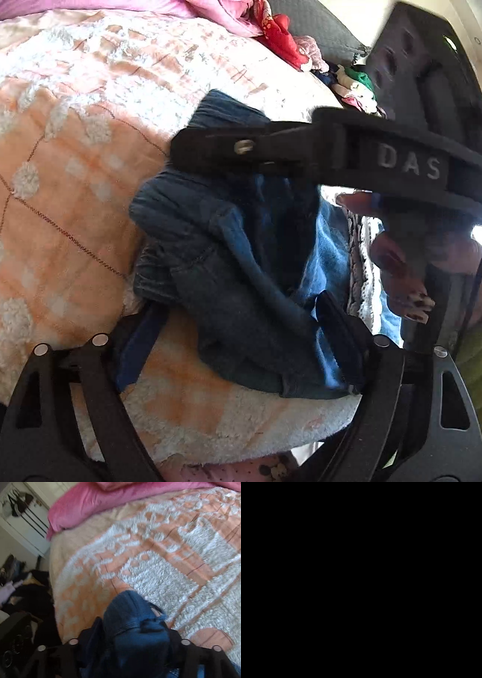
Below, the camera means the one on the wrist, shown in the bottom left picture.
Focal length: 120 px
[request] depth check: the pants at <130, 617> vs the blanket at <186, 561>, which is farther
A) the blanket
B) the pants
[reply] A)
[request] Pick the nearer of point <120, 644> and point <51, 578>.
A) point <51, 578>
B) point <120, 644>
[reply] B)
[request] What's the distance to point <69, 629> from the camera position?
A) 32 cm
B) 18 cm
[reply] B)
